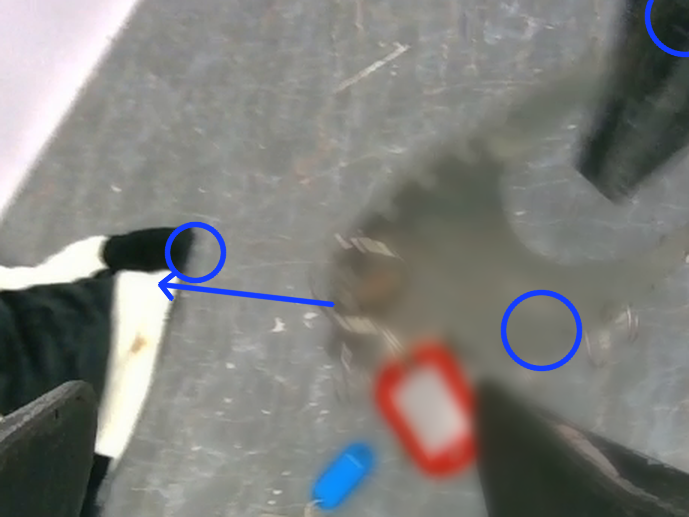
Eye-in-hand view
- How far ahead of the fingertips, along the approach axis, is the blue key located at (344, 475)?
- 99 millimetres in the pointing direction.
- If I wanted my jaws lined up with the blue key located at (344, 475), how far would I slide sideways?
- 37 millimetres to the right, more or less.
